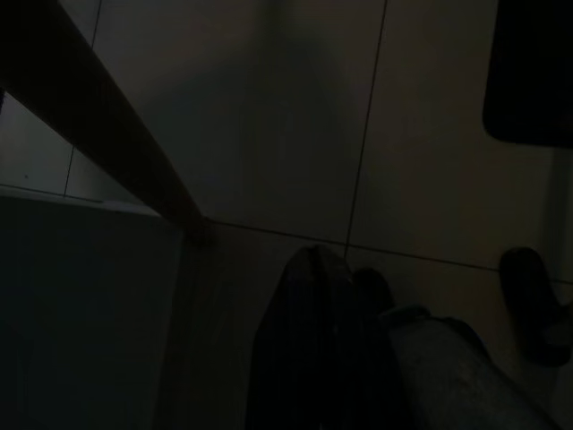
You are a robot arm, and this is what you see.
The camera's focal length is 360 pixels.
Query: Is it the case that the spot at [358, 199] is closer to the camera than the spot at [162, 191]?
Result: No.
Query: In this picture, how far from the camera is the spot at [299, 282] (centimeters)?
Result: Estimated at 8.0 centimetres.
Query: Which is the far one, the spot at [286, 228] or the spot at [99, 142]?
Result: That's the spot at [286, 228].
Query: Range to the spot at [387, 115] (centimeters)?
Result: Approximately 66.7 centimetres.
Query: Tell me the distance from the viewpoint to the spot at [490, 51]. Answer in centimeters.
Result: It's roughly 65.0 centimetres from the lens.
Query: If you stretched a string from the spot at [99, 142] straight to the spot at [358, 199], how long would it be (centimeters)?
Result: Straight line: 49.3 centimetres.
